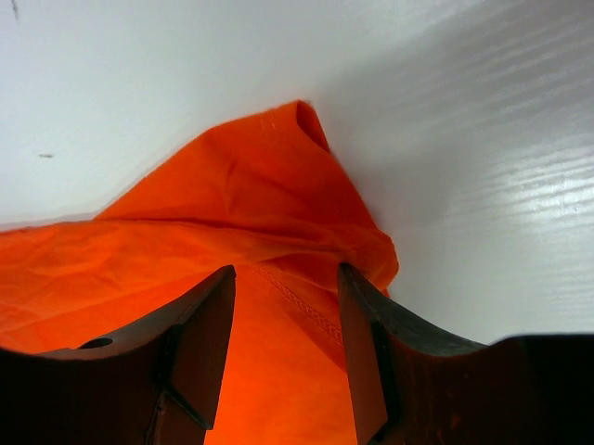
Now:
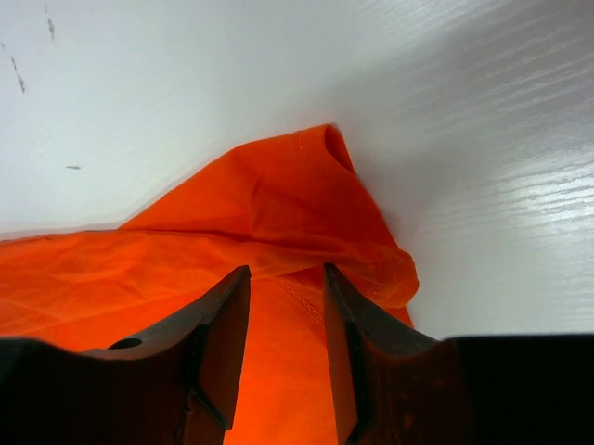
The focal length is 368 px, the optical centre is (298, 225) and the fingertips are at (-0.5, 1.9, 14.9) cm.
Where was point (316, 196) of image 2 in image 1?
[292, 177]
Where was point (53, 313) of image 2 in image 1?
[32, 310]
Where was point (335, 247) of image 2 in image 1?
[315, 234]
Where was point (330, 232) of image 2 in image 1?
[307, 214]
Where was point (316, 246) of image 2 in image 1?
[296, 231]
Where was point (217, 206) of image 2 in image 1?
[192, 191]
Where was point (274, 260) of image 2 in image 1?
[252, 246]
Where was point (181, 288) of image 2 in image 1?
[159, 279]
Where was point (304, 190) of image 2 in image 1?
[280, 171]
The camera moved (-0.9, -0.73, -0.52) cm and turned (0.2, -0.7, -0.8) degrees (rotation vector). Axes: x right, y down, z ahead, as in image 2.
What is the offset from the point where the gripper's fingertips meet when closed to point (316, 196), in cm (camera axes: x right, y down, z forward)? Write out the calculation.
Match in image 1: (292, 177)
Lens distortion: small
With the camera's turn undone = (292, 177) rotated by (-0.2, 0.7, 0.8) degrees = (297, 178)
Parallax in x = 297 - 316 = -19 px
Pixels from centre = 297 - 298 = -1 px
Depth = (focal length × move right - pixels from centre × move ahead) / parallax = (368 × (-0.9) - (-1) × (-0.52)) / (-19) = (-331.2 - 0.52) / (-19) = -331.72 / (-19) = 17.5 cm
Right of the camera = (x - centre x) × depth / focal length = (316 - 298) × 17.5 / 368 = 0.9 cm
Down from the camera = (y - centre y) × depth / focal length = (196 - 225) × 17.5 / 368 = -1.4 cm
Offset = (right, down, depth) - fingertips = (0.9, -1.4, 17.5) - (-0.5, 1.9, 14.9) = (1.4, -3.3, 2.6) cm
Between the fingers? no
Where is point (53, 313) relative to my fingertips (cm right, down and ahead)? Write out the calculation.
Match in image 1: (32, 310)
Lens distortion: small
With the camera's turn undone = (32, 310) rotated by (-0.2, 0.7, 0.8) degrees = (37, 307)
Parallax in x = 37 - 53 = -16 px
Pixels from centre = 37 - 298 = -261 px
Depth = (focal length × move right - pixels from centre × move ahead) / parallax = (368 × (-0.9) - (-261) × (-0.52)) / (-16) = (-331.2 - 135.72) / (-16) = -466.92 / (-16) = 29.2 cm
Right of the camera ≈ -19.8 cm
Down from the camera ≈ 7.1 cm
Offset = (right, down, depth) - fingertips = (-19.8, 7.1, 29.2) - (-0.5, 1.9, 14.9) = (-19.3, 5.2, 14.3) cm
Between the fingers? no
